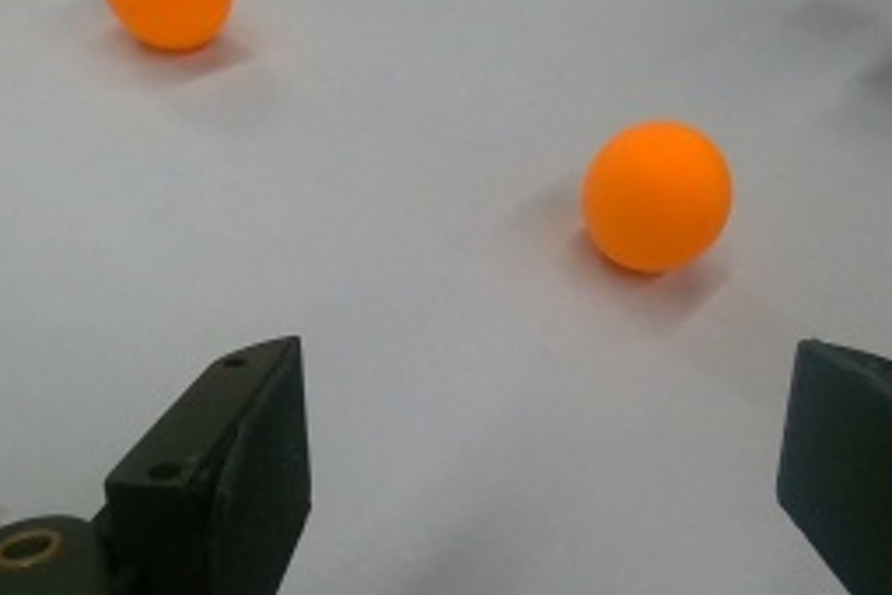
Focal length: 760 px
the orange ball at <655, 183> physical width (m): 0.038
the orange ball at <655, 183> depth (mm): 191
